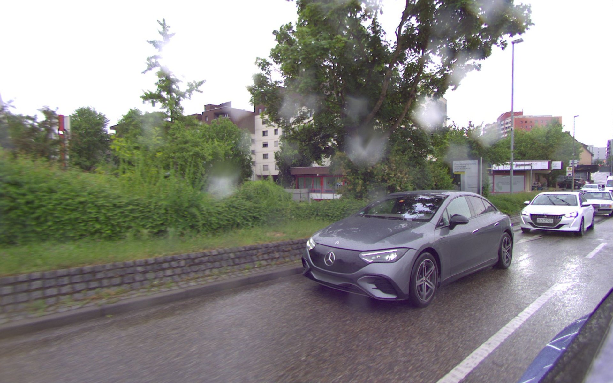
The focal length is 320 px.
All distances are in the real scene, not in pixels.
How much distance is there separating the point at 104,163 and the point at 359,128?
817 cm

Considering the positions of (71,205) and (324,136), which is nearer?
(71,205)

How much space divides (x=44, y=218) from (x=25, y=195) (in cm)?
50

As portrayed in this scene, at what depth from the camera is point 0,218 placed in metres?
5.18

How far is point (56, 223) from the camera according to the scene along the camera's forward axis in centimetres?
566

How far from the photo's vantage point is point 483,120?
57.5ft

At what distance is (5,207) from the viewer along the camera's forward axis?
5185 mm

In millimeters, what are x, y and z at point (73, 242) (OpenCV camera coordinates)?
(-4064, 930, 5632)

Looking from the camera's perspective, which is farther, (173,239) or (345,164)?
(345,164)

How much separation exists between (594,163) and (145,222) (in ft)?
281

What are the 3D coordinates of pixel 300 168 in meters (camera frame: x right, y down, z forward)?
(-0.25, -2.84, 49.54)

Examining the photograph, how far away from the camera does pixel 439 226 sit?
4456mm

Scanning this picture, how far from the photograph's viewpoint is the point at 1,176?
213 inches

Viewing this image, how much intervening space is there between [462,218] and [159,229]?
18.3ft

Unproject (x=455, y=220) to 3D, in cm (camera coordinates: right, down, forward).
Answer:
(230, 48, 477)

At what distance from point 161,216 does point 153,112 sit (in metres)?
12.2

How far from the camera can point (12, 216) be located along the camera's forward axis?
5.25m

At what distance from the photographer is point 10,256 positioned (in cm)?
437

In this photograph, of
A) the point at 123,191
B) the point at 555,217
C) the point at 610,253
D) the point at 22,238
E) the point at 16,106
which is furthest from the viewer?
the point at 555,217

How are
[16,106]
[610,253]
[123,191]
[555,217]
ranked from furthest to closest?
1. [555,217]
2. [16,106]
3. [610,253]
4. [123,191]

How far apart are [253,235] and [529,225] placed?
10.0m

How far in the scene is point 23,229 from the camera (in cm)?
536

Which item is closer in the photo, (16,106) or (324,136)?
(16,106)
